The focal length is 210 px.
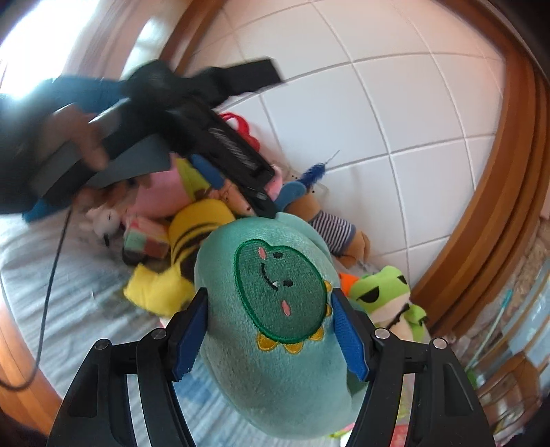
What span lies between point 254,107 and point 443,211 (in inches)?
37.89

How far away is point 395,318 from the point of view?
0.338 m

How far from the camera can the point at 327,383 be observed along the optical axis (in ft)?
0.333

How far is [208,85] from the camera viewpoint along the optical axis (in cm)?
11.3

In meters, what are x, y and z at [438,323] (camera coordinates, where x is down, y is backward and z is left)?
(0.433, -0.732, -0.829)

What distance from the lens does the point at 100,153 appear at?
4.09 inches

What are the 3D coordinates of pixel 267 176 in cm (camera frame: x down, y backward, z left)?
(-3.8, -13.4, 0.2)

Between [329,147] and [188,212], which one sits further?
[329,147]

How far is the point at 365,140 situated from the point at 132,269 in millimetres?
871

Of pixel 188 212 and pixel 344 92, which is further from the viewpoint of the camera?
pixel 344 92

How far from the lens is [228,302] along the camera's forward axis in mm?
109

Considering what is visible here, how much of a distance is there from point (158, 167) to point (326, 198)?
2.599ft

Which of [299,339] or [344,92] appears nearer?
[299,339]

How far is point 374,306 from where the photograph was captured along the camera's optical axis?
33.8 cm

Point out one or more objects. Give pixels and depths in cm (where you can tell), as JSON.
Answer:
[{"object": "blue-and-white striped cloth", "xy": [86, 292]}, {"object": "teal plush", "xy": [275, 309], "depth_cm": 11.0}]

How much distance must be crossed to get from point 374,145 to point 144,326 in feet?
2.994

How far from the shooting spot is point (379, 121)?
26.91 inches

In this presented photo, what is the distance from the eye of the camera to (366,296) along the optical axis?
1.155ft
